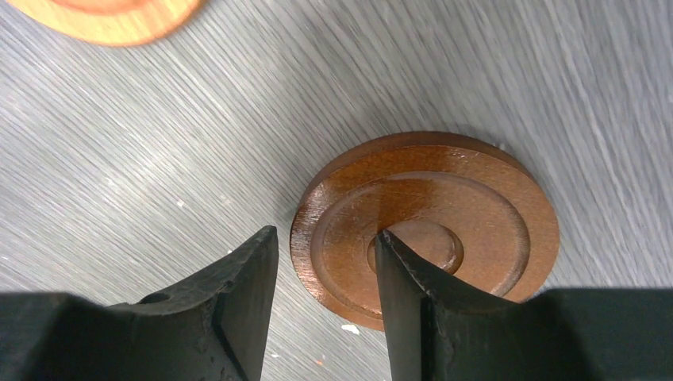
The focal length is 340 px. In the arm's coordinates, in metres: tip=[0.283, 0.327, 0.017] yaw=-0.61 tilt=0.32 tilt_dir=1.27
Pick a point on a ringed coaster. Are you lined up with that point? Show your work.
Ringed coaster: at (431, 186)
Where the gripper would land: (325, 236)
Error right in the image ~ 0.040 m
Error up in the image ~ 0.029 m
Image right, in the arm's axes = (cos(yaw), sin(yaw)) = (cos(-0.61), sin(-0.61)) = (0.820, -0.573)
Image up, in the arm's axes = (-sin(yaw), cos(yaw)) = (0.573, 0.820)
Move = error right * image right + error up * image up = 0.040 * (0.820, -0.573) + 0.029 * (0.573, 0.820) = (0.049, 0.001) m
New position = tip + move = (0.283, 0.327) + (0.049, 0.001) = (0.332, 0.328) m
Distance to move = sqrt(0.049**2 + 0.001**2) = 0.049 m
Lined up (within 0.02 m)? 0.049 >= 0.02, so no
